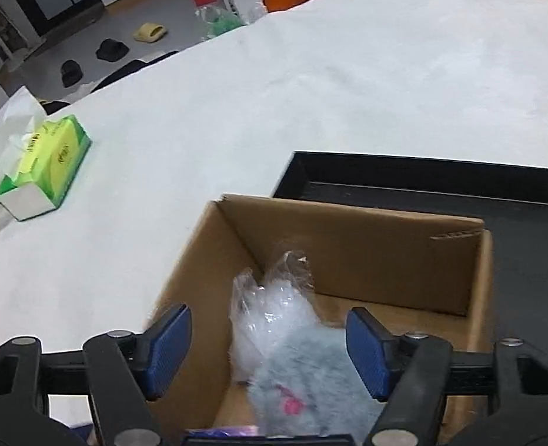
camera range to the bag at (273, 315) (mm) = 244
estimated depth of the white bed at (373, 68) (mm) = 468
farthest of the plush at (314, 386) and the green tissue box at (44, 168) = green tissue box
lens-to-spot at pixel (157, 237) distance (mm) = 413
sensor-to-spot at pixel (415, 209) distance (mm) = 324
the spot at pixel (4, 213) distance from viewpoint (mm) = 545
